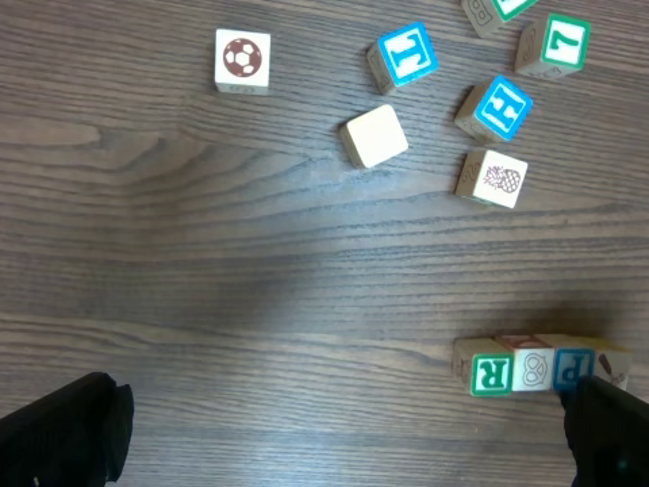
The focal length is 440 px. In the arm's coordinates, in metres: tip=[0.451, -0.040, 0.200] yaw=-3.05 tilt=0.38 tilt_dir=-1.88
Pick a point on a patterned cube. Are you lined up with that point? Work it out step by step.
Patterned cube: at (402, 56)
Where the gripper would land: (284, 261)
Offset right in the image ≈ 0.068 m
Offset up in the image ≈ 0.127 m
Image right, in the arm's axes = (cos(yaw), sin(yaw)) = (cos(-3.05), sin(-3.05)) = (-0.996, -0.091)
Image up, in the arm's axes = (-sin(yaw), cos(yaw)) = (0.091, -0.996)
Move = offset right · image right + offset up · image up = 0.068 · (-0.996, -0.091) + 0.127 · (0.091, -0.996) = (-0.056, -0.133) m
Target = tip + move = (0.451, -0.040) + (-0.056, -0.133) = (0.395, -0.173) m
Length of the move = √((-0.056)² + (-0.133)²) = 0.144 m
Lined up (within 0.02 m)? 0.144 ≥ 0.02, so no
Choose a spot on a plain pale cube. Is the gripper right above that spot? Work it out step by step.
Plain pale cube: at (372, 133)
Where the gripper would land: (284, 261)
Offset right in the image ≈ 0.051 m
Offset up in the image ≈ 0.082 m
Image right, in the arm's axes = (cos(yaw), sin(yaw)) = (cos(-3.05), sin(-3.05)) = (-0.996, -0.091)
Image up, in the arm's axes = (-sin(yaw), cos(yaw)) = (0.091, -0.996)
Move = offset right · image right + offset up · image up = 0.051 · (-0.996, -0.091) + 0.082 · (0.091, -0.996) = (-0.043, -0.086) m
Target = tip + move = (0.451, -0.040) + (-0.043, -0.086) = (0.408, -0.126) m
Length of the move = √((-0.043)² + (-0.086)²) = 0.096 m
Lined up (within 0.02 m)? 0.096 ≥ 0.02, so no
